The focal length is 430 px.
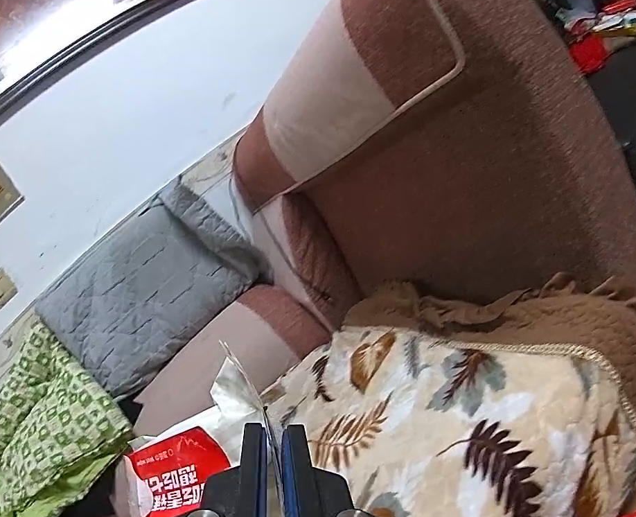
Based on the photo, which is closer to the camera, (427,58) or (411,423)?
(427,58)

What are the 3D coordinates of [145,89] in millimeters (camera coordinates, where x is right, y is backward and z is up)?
(-558, -1281, 595)

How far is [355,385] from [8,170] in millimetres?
1216

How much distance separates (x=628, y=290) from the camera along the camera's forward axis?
1.477 feet

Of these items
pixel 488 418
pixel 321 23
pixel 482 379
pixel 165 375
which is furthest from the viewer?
pixel 165 375

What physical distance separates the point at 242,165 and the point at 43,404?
867 mm

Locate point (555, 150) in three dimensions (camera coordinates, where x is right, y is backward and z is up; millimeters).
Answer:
(293, -457, 142)

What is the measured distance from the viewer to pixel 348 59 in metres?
0.574

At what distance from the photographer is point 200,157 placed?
1328mm

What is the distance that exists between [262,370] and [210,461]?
0.898m

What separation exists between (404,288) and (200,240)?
0.573 m

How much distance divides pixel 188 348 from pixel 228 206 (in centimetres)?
49.0

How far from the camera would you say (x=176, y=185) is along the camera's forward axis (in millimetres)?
1046

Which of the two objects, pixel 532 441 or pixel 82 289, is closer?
pixel 532 441

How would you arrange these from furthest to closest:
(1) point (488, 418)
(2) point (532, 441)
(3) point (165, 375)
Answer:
(3) point (165, 375) → (1) point (488, 418) → (2) point (532, 441)

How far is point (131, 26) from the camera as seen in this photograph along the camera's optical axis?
1.278 meters

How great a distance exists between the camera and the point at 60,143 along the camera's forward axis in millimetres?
1155

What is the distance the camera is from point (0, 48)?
42.48 inches

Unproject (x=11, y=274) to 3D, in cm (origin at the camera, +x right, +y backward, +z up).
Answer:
(-92.4, -105.4, -1.4)

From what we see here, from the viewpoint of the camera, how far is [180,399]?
94.6cm

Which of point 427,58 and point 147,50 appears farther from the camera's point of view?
point 147,50

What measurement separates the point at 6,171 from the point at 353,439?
127.4 centimetres

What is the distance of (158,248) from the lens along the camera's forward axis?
1.106m
